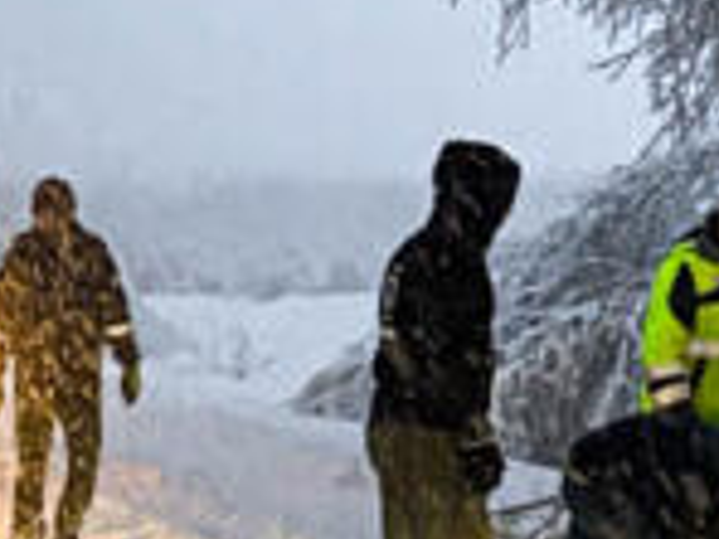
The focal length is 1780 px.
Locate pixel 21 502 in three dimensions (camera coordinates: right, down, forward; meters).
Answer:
(-1.31, 0.94, 7.69)

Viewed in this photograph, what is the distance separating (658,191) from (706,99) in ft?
4.27

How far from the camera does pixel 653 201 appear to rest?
1092 cm

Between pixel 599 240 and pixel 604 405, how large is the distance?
3.56 feet

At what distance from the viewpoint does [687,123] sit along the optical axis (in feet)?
32.2

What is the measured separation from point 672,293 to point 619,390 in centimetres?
626

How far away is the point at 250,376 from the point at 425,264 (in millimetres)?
22679

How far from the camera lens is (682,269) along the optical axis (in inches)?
194

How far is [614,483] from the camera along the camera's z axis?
5.03 metres

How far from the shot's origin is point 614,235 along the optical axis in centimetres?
1134

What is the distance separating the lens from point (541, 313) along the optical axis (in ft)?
38.8

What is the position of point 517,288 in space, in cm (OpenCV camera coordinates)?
(107, 13, 1222)

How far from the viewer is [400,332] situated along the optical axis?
176 inches

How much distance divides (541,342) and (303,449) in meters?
2.89

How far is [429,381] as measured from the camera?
4469 mm

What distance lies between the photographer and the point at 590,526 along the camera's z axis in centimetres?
509

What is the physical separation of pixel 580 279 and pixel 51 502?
387cm

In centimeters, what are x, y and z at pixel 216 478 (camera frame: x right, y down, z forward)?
(-83, 127, 1137)
